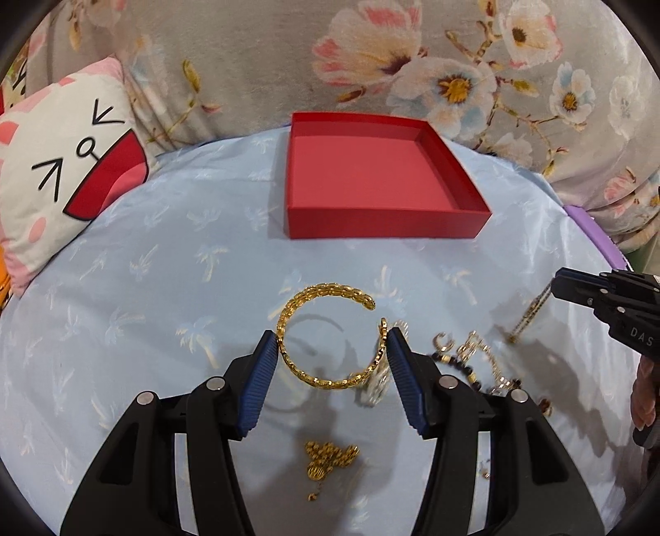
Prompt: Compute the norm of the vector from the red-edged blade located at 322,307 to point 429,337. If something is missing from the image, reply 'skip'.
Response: skip

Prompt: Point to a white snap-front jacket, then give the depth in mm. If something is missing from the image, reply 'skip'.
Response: skip

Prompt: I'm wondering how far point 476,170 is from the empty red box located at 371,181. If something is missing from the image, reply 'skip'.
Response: Estimated: 221mm.

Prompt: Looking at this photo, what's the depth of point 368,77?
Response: It's about 343mm away.

